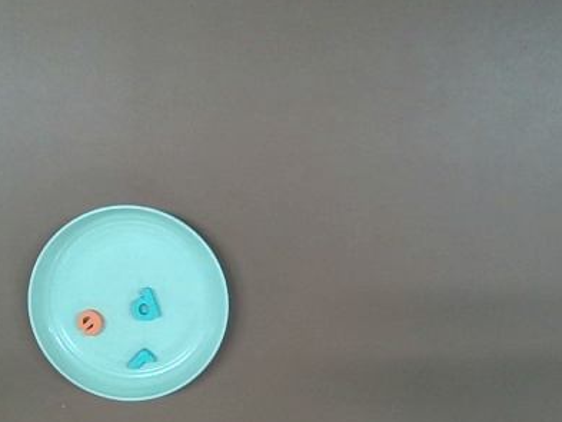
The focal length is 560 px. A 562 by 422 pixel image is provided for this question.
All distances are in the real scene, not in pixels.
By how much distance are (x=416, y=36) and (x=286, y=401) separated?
0.385 meters

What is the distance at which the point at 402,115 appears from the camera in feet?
1.839

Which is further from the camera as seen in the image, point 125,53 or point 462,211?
point 462,211

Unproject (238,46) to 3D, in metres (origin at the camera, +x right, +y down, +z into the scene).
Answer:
(-0.042, -0.156, 0.544)

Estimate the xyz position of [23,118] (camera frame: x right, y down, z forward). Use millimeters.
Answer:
(-254, -92, 532)

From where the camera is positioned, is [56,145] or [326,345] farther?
[326,345]

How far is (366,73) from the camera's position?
555 mm

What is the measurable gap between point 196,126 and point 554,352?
43.3cm

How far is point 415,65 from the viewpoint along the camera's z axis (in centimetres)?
55.8

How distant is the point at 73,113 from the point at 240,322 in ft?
0.878

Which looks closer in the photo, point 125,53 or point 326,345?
point 125,53

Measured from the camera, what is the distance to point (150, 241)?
1.784 ft

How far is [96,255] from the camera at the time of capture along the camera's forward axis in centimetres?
54.1

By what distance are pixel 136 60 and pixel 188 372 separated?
31.2cm

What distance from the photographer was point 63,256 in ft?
1.746

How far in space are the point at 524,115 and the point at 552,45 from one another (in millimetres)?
69

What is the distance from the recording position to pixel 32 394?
1.810 feet

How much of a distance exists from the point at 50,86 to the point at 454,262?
437 millimetres

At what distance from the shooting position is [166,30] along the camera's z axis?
53.7cm

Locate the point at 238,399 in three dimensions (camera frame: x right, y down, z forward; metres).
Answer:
(-0.045, 0.200, 0.568)

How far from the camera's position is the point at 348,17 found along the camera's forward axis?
550 mm
